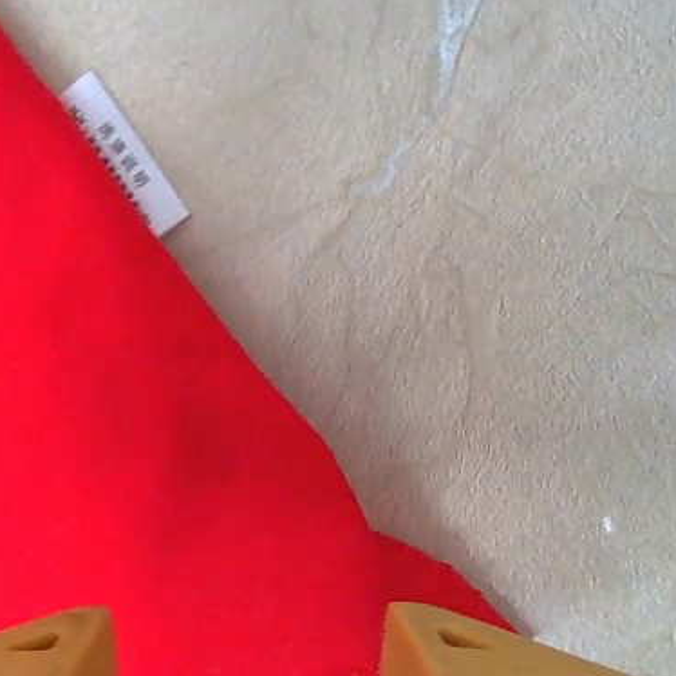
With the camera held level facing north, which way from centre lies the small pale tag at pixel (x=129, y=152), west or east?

west

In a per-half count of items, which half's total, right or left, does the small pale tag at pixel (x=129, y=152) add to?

left

